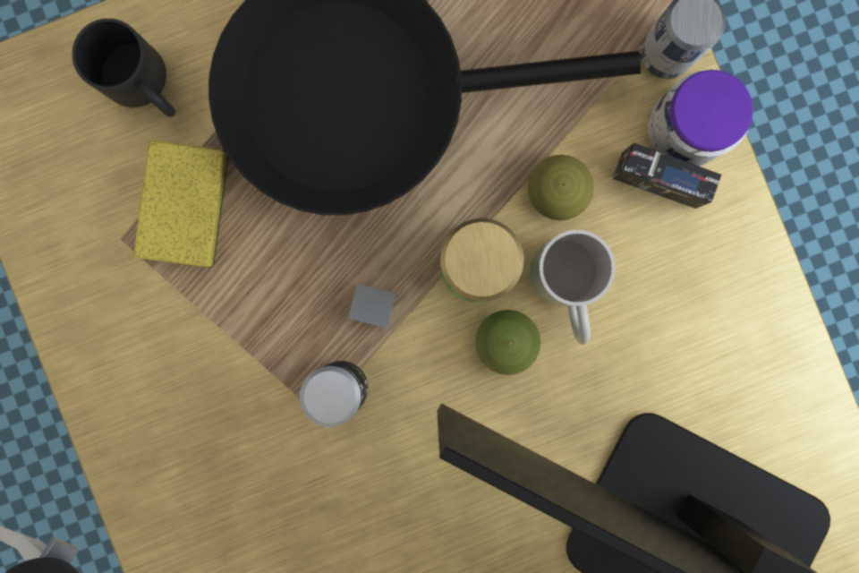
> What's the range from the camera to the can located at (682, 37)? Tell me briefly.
I'd say 105.3 cm.
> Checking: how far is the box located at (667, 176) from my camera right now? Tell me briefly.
The camera is 111.6 cm from the box located at (667, 176).
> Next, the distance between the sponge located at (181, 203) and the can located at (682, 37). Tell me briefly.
Around 49.0 cm.
